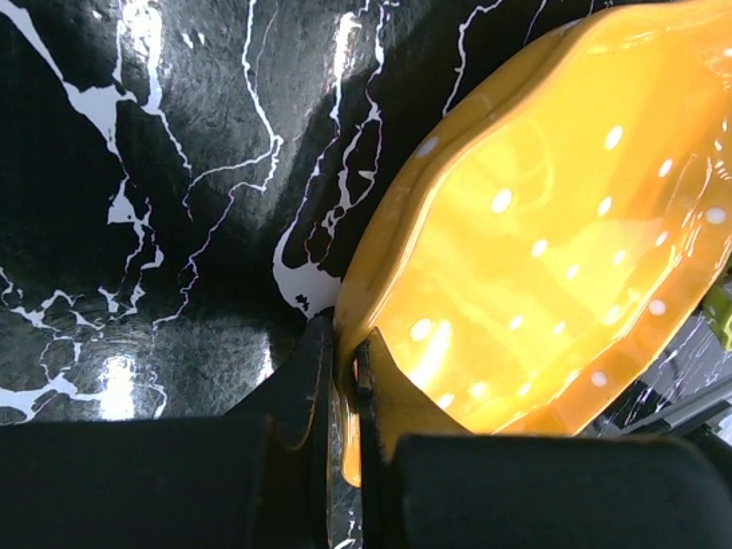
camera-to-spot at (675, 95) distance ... 0.170 meters.
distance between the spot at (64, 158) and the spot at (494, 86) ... 0.094 meters.
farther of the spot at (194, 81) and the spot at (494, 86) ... The spot at (494, 86).
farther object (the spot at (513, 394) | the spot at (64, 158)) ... The spot at (513, 394).
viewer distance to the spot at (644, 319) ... 0.241 meters.
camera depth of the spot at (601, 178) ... 0.175 meters.
